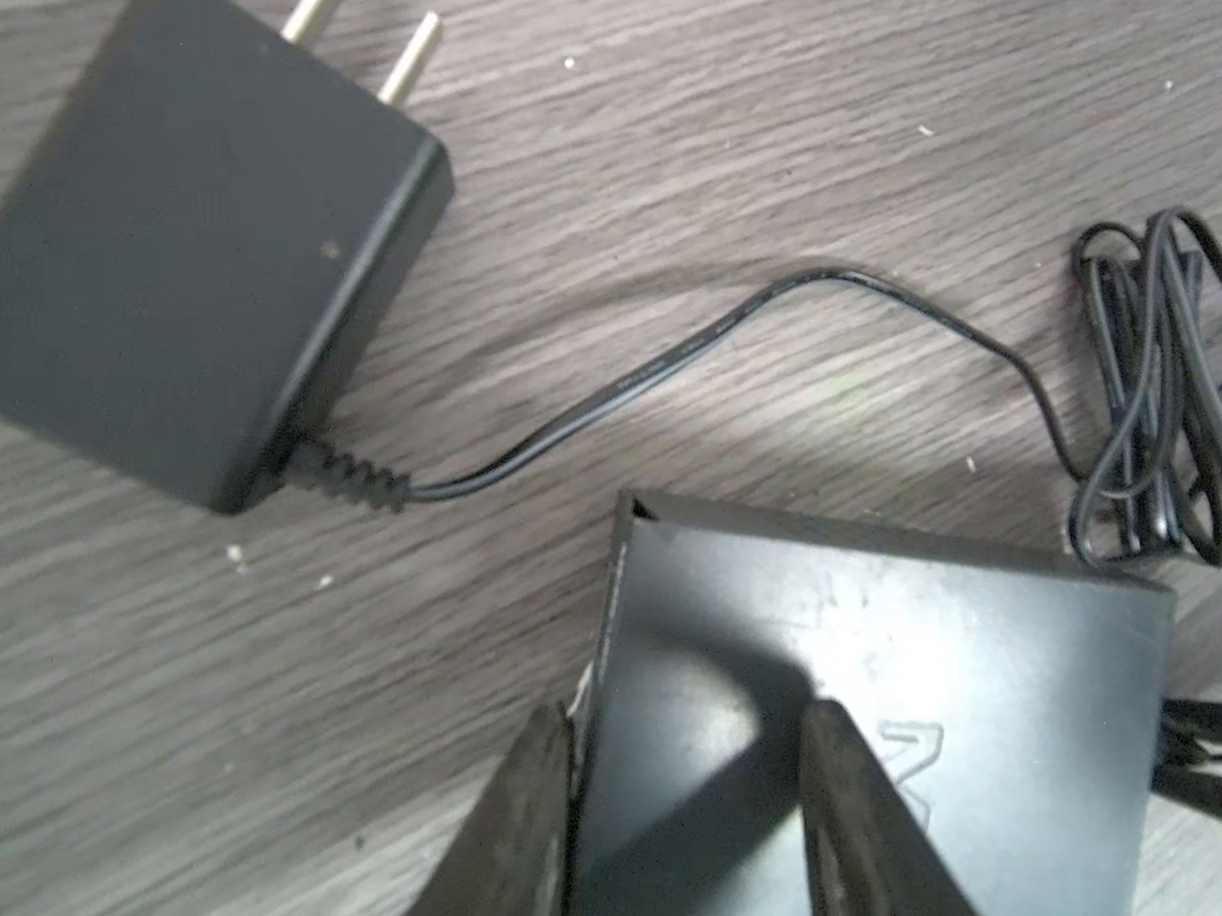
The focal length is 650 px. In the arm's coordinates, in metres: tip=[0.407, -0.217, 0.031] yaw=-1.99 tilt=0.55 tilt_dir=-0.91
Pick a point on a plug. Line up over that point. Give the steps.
Plug: at (154, 314)
Spot straight below the gripper: (676, 750)
Error right in the image ≈ -0.061 m
Error up in the image ≈ 0.057 m
Image right, in the arm's axes = (cos(yaw), sin(yaw)) = (cos(-1.99), sin(-1.99)) = (-0.407, -0.913)
Image up, in the arm's axes = (-sin(yaw), cos(yaw)) = (0.913, -0.407)
Move = error right · image right + error up · image up = -0.061 · (-0.407, -0.913) + 0.057 · (0.913, -0.407) = (0.077, 0.032) m
Target = tip + move = (0.407, -0.217) + (0.077, 0.032) = (0.484, -0.185) m
Distance to move = √(0.077² + 0.032²) = 0.083 m
Lined up to begin with (within 0.02 m)? 0.083 ≥ 0.02, so no
